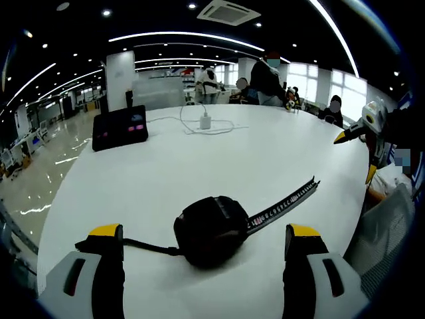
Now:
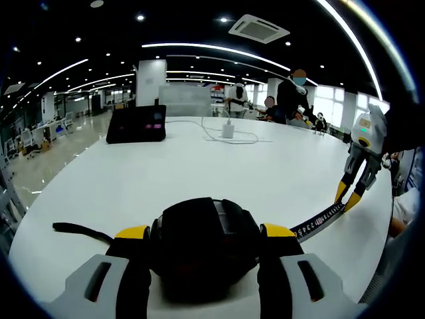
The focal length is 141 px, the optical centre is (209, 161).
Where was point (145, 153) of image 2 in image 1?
[134, 157]
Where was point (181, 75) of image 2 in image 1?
[150, 64]
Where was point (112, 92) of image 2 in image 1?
[82, 91]
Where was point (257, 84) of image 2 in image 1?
[228, 65]
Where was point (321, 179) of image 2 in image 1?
[295, 160]
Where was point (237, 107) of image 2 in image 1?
[210, 89]
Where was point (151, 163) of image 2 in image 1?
[143, 166]
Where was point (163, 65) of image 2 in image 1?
[131, 56]
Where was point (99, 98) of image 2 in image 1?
[69, 100]
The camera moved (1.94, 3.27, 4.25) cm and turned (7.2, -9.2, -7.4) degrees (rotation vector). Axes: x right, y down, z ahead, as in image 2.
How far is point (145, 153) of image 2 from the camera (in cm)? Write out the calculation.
In image 1: (134, 157)
Lens distortion: too large to triangulate
Depth ≈ 36.1 cm
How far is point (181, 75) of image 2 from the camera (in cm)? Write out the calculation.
In image 1: (150, 64)
Lens distortion: too large to triangulate
Depth ≈ 507.7 cm
